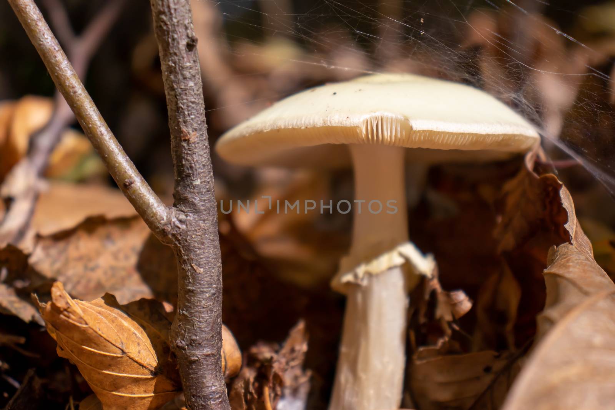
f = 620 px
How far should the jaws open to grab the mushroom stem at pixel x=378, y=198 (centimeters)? about 1.3 cm
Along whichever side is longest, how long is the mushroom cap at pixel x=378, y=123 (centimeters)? about 6.5 cm
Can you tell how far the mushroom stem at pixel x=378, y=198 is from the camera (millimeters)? about 155 mm
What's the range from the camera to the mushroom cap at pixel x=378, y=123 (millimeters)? about 126 mm
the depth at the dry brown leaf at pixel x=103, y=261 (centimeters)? about 16.9 cm
